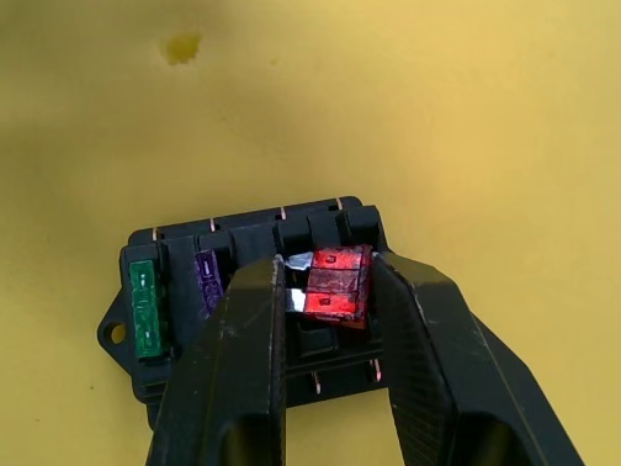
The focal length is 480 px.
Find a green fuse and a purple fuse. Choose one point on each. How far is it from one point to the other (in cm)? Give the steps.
Green fuse: pixel (150, 344), depth ≈ 10.2 cm
Purple fuse: pixel (207, 273), depth ≈ 10.7 cm
Offset across the image ≈ 1.8 cm
Depth offset = 10.7 - 10.2 = 0.5 cm
Distance = sqrt(offset across the image^2 + depth offset^2) = sqrt(1.8^2 + 0.5^2) = 1.9 cm
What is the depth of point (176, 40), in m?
0.146
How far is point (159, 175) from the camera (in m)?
0.133
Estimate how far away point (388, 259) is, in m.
0.097
